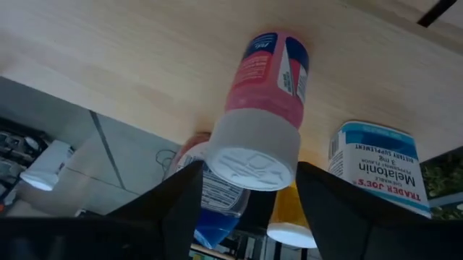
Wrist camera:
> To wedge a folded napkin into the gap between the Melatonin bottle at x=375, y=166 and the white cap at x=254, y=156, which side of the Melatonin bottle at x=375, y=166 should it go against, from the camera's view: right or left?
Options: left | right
left
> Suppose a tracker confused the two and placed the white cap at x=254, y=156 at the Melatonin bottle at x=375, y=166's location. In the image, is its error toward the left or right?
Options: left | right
right
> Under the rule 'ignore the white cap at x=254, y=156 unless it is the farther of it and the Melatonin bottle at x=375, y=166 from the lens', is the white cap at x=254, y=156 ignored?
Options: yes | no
yes
